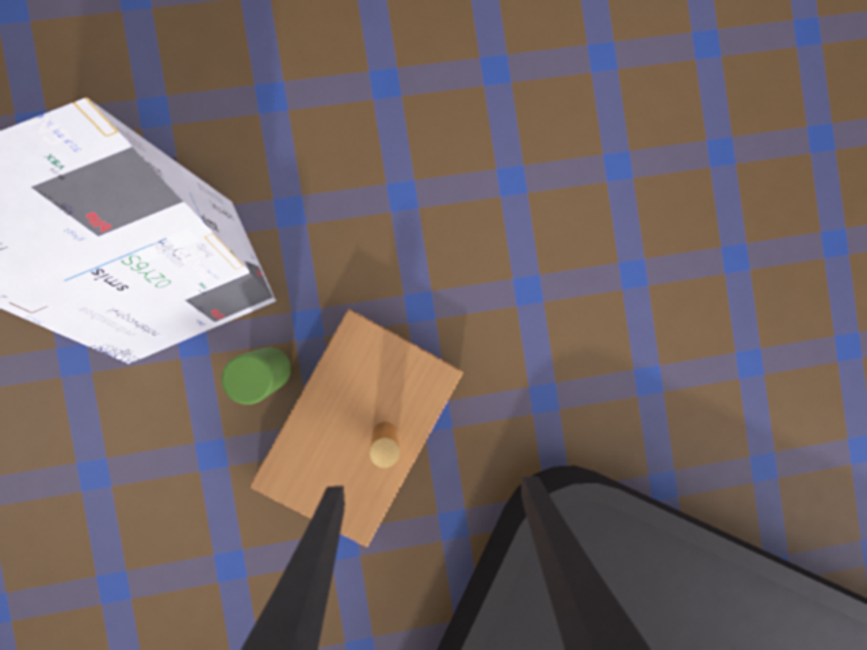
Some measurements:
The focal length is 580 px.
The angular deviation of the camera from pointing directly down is 5 deg.
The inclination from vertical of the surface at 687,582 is 90 deg.
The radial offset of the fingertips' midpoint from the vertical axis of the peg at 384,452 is 18 millimeters.
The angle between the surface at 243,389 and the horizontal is 0 deg.
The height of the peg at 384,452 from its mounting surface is 31 millimeters.
